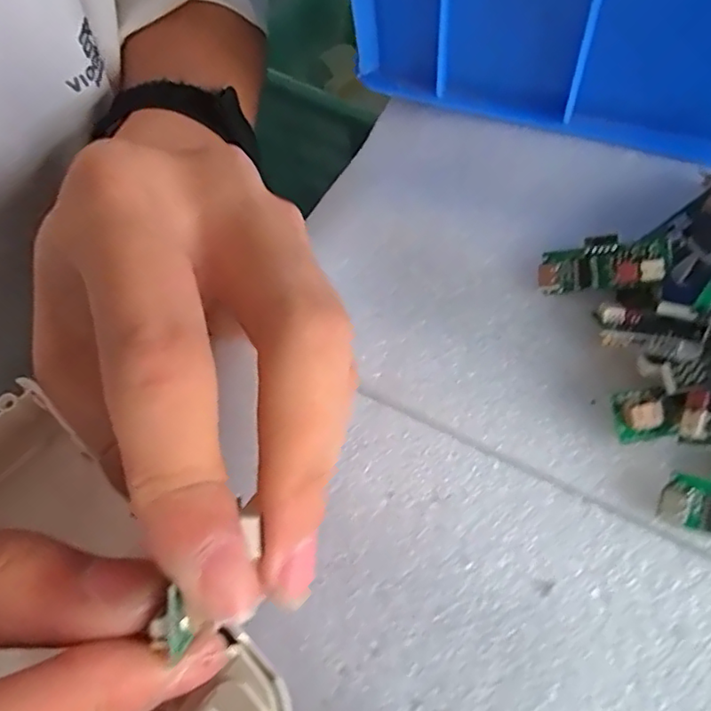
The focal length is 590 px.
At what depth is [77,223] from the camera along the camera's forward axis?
0.121 metres

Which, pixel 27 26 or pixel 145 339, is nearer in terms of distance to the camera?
pixel 145 339

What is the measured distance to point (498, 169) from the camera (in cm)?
21.7

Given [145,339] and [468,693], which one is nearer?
[145,339]

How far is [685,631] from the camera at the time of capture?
0.461 ft

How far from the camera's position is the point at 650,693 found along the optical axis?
0.446 feet

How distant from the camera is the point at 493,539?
0.507ft

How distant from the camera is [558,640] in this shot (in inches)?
5.64

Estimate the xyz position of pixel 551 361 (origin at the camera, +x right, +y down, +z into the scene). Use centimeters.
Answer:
(6.1, 0.2, 17.7)

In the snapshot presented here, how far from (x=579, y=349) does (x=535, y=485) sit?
4.6 cm

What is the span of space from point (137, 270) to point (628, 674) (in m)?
0.142

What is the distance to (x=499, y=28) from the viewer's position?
0.669 feet

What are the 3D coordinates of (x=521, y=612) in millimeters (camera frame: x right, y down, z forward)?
(42, 64, 147)

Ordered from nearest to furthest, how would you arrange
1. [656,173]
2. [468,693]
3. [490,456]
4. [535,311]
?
[468,693] < [490,456] < [535,311] < [656,173]

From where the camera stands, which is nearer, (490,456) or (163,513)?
(163,513)

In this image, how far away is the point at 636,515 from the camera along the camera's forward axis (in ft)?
0.505

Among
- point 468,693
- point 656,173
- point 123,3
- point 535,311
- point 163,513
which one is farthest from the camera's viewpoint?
point 123,3

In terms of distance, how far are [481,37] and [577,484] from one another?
161 millimetres

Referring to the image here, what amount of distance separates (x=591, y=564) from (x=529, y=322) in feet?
0.242

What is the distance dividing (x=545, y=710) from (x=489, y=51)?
0.211 metres

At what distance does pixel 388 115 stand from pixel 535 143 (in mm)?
63

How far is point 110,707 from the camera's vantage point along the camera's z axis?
9.6 centimetres

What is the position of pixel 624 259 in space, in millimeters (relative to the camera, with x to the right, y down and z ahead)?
(84, -30, 174)
